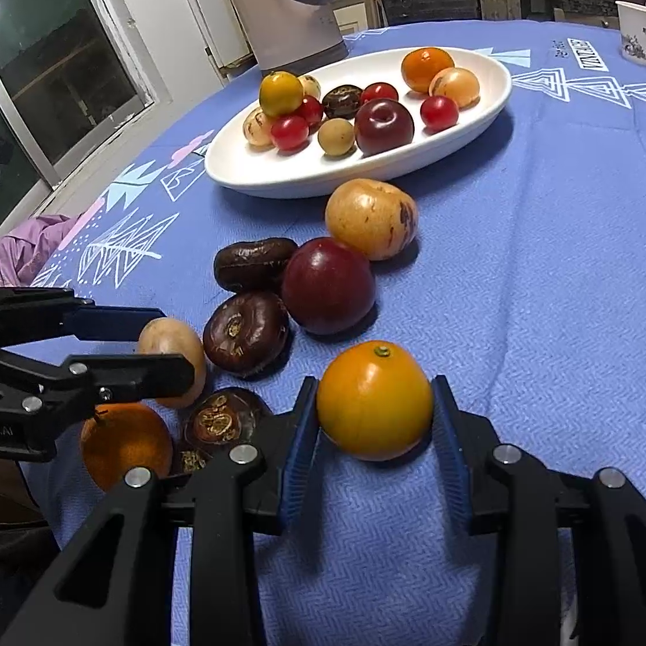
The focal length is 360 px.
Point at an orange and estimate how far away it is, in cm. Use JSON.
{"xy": [373, 393], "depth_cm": 9.7}
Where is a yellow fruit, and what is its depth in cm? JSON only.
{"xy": [280, 91], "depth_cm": 23.7}
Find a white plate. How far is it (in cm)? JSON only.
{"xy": [429, 149], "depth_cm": 17.8}
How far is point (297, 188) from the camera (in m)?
0.194
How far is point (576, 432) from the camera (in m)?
0.103
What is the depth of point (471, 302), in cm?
15.0
